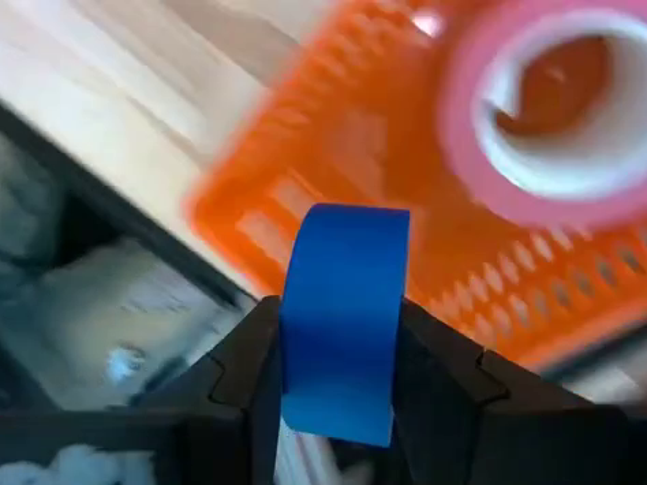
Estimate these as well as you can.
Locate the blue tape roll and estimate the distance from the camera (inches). column 340, row 314, 3.5in
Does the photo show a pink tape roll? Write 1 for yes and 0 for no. 1
